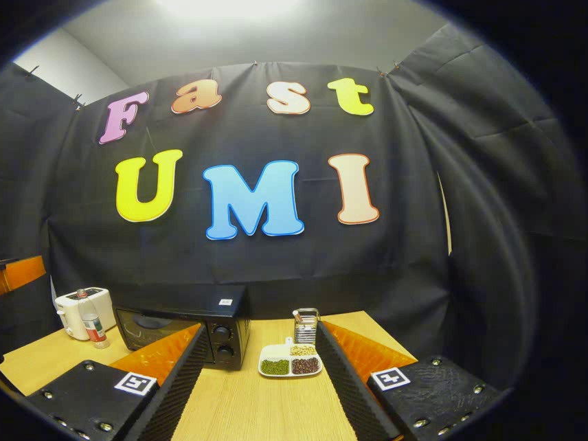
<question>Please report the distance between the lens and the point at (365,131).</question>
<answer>Approximately 0.902 metres.</answer>
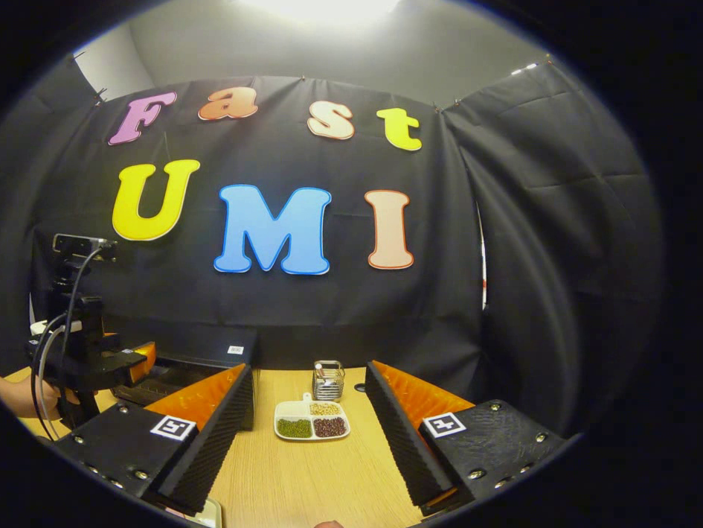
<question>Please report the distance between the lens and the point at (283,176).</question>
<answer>Approximately 0.729 metres.</answer>
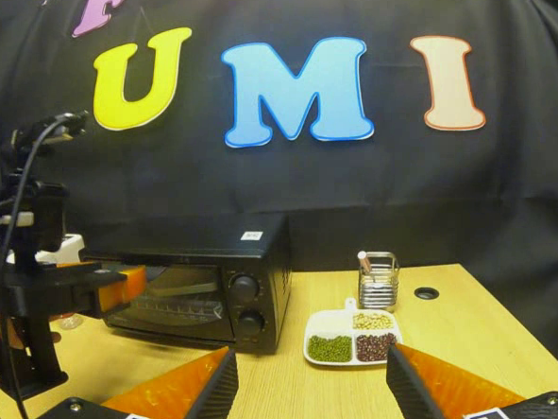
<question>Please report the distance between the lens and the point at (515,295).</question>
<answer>Approximately 0.658 metres.</answer>
